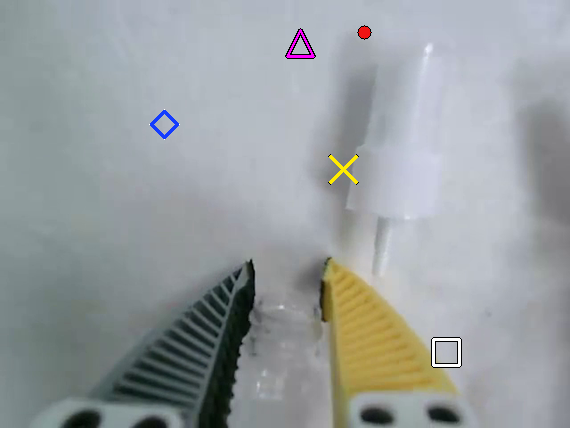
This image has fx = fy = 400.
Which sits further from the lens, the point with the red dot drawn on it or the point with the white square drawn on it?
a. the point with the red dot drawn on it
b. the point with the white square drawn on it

b.

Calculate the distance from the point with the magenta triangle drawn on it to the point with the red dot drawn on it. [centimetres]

1.9 centimetres

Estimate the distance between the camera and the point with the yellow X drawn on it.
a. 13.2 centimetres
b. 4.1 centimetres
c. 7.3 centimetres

a.

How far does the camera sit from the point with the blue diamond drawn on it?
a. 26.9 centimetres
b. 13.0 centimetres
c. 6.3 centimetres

b.

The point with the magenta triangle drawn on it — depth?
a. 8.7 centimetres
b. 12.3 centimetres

b.

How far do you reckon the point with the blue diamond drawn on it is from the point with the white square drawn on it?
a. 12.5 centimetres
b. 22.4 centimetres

a.

